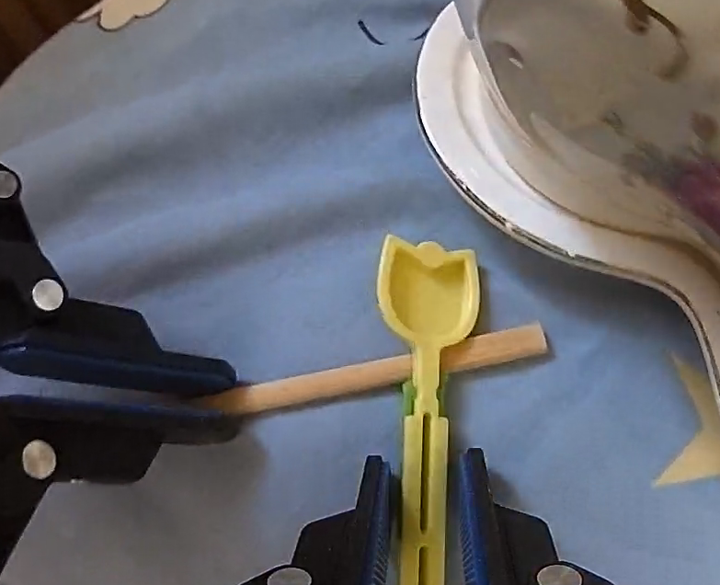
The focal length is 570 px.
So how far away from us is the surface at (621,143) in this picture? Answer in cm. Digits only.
7.8

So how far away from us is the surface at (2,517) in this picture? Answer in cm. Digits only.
8.4

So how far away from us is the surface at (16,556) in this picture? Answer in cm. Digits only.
12.9

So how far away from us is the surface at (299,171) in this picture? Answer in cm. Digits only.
14.9

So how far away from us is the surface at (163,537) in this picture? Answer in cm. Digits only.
12.6

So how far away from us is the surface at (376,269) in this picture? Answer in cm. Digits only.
14.0

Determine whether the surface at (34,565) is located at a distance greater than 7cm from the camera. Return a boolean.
True

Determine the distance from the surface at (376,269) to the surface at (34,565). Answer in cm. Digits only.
12.7

